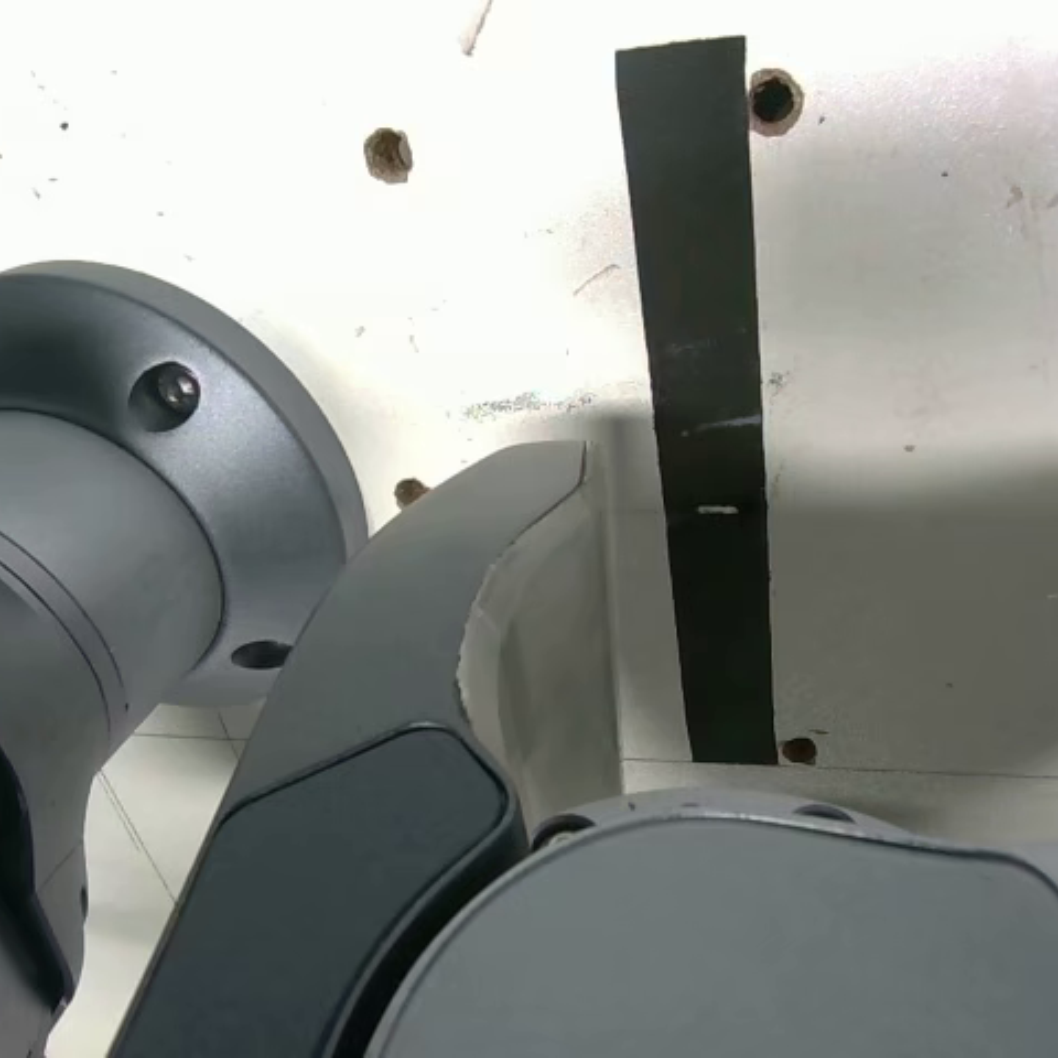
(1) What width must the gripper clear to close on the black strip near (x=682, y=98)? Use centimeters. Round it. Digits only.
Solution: 2
